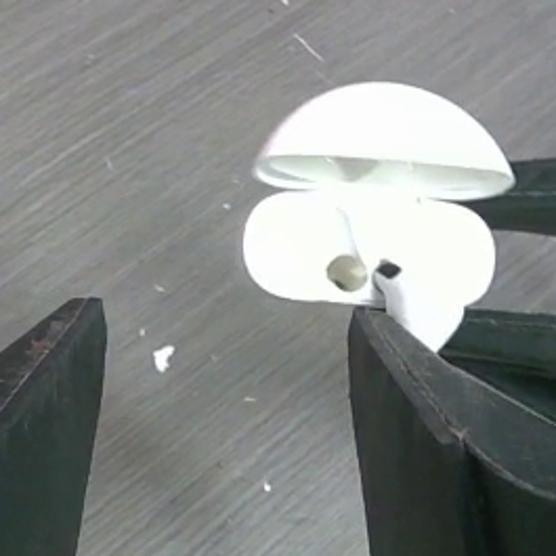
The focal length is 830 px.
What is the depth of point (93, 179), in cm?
33.5
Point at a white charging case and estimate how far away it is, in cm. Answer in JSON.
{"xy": [372, 164], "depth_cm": 14.3}
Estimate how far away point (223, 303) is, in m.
0.330
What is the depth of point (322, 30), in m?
0.374
